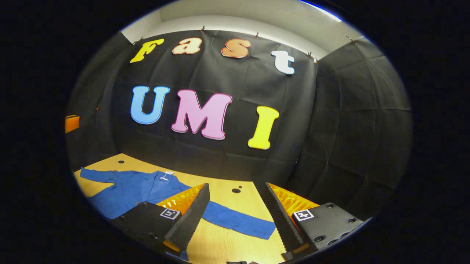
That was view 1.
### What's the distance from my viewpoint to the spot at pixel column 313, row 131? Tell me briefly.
Approximately 773mm.

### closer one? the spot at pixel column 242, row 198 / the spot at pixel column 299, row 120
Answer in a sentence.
The spot at pixel column 242, row 198 is in front.

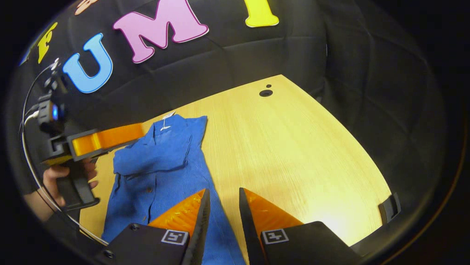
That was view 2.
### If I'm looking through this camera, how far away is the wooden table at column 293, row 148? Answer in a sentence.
The camera is 341mm from the wooden table at column 293, row 148.

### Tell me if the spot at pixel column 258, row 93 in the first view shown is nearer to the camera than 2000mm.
yes

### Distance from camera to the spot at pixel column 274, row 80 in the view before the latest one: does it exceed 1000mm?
no

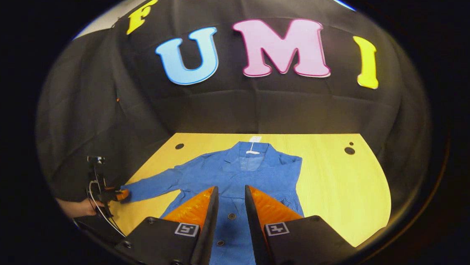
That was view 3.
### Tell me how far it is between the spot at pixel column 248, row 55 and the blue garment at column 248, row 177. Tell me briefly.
530mm

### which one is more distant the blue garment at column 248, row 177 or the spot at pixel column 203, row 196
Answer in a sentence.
The blue garment at column 248, row 177 is the more distant one.

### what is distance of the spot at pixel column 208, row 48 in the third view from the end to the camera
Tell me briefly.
639mm from the camera.

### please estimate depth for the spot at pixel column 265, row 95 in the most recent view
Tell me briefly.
Around 558mm.

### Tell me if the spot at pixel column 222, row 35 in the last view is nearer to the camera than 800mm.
yes

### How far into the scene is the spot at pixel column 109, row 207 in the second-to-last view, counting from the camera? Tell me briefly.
Depth: 296mm.

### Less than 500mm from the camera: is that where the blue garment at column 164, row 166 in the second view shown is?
yes

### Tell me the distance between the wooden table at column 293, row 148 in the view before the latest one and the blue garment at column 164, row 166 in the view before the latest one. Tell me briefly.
Roughly 363mm.

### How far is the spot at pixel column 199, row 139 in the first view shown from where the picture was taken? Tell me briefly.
About 730mm from the camera.

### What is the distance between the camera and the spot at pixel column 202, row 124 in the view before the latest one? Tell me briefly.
Estimated at 511mm.

